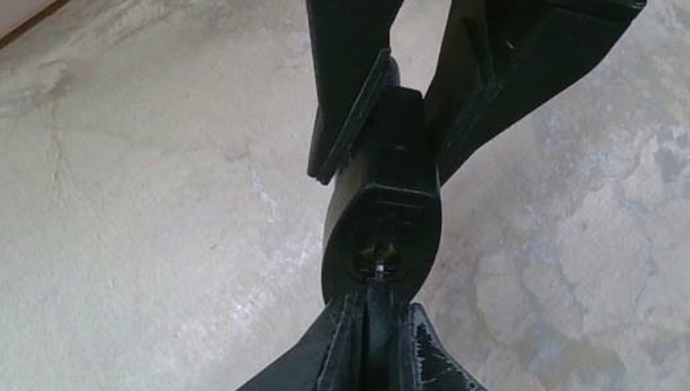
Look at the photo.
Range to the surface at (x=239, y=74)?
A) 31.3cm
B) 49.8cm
A
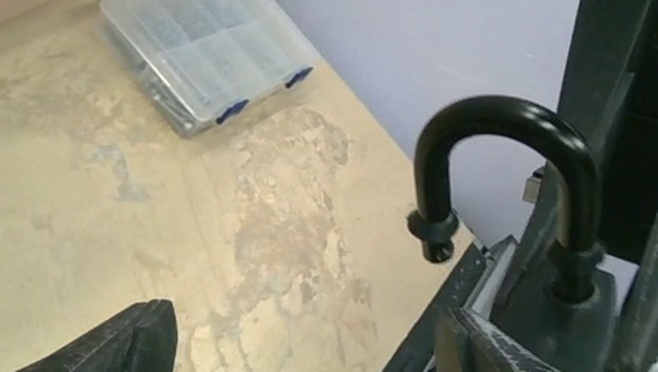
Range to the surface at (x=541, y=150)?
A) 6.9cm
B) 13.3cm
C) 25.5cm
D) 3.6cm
B
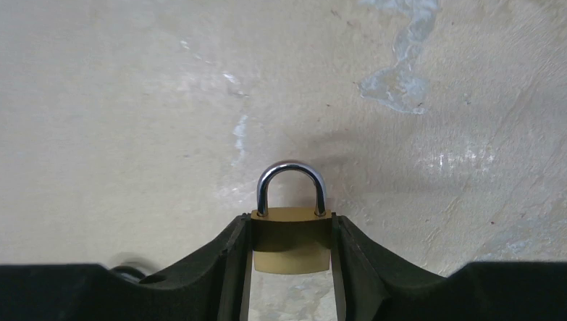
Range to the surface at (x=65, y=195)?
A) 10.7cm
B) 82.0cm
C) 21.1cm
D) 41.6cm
C
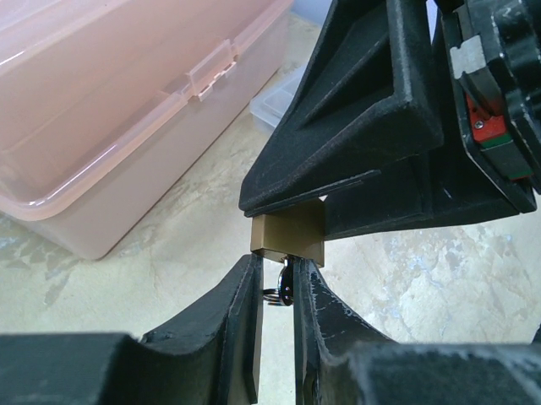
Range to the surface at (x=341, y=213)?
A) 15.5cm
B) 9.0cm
A
